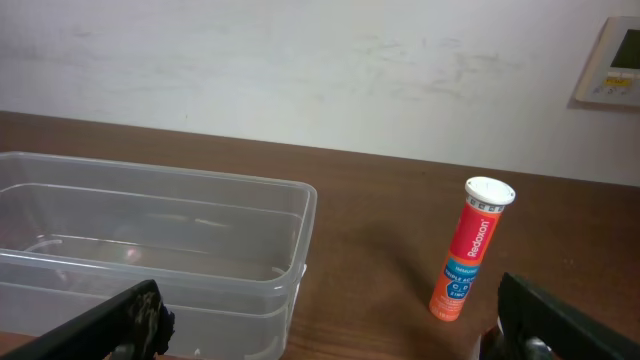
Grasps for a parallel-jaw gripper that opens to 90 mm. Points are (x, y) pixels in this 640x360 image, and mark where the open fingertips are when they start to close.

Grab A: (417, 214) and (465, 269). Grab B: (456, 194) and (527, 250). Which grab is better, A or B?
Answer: B

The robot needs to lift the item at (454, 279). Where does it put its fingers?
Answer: [[442, 208], [516, 234]]

